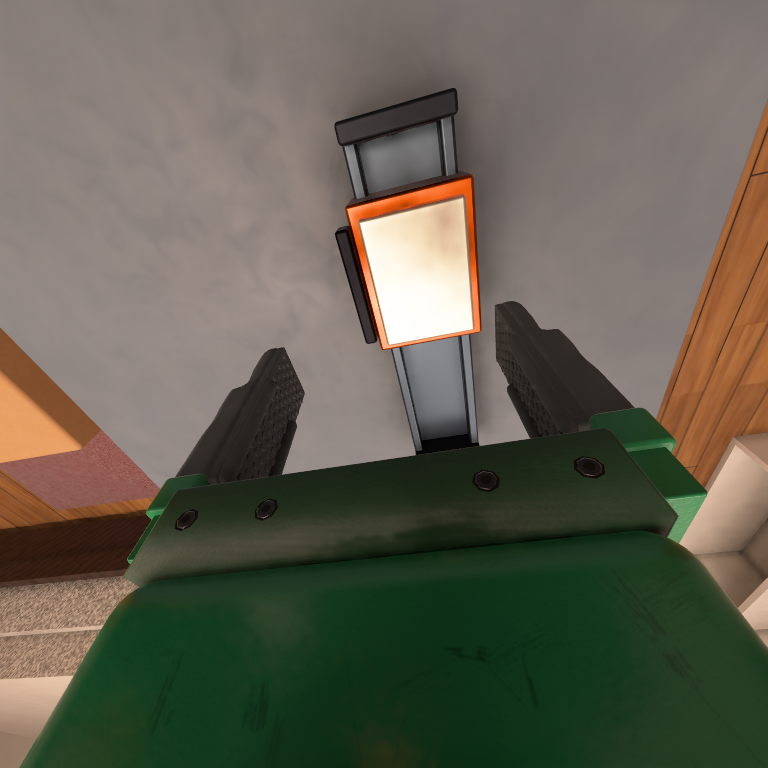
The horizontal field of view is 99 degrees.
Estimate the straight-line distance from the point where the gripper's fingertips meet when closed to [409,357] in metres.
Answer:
0.12

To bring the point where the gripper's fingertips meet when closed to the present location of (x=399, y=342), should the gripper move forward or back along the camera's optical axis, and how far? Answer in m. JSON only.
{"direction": "forward", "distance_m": 0.057}

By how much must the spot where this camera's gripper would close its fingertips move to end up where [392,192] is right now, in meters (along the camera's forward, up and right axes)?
(0.021, 0.088, 0.001)

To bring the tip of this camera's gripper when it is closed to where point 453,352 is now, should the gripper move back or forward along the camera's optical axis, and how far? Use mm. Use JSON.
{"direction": "forward", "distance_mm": 110}

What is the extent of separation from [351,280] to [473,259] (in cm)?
7.1

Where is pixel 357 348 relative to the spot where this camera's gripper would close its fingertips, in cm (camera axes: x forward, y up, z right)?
(12.3, 1.5, -2.6)

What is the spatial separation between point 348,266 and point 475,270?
0.07 meters

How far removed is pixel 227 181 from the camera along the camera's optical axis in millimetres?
206

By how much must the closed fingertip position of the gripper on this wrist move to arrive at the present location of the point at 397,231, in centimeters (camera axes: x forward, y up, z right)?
(1.8, 6.5, 0.4)

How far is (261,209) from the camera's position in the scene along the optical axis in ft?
0.71

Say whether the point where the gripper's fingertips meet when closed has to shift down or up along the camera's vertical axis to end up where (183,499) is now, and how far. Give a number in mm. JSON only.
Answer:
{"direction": "down", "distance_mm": 40}

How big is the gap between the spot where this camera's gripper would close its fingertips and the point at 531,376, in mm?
69

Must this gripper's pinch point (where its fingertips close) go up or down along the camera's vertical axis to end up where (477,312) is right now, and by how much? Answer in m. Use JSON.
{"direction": "up", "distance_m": 0.030}

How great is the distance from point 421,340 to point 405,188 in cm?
8.8

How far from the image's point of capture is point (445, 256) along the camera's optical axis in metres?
0.18

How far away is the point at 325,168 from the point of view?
0.20 meters

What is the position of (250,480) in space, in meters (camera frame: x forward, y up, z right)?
(0.073, -0.022, -0.030)

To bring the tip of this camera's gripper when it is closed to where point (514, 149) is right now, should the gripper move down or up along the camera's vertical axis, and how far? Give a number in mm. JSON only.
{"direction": "up", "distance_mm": 125}

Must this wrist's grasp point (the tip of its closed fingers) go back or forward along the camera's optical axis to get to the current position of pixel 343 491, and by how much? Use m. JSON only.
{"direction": "back", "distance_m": 0.088}

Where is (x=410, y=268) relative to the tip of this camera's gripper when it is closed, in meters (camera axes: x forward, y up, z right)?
(0.029, 0.050, 0.011)
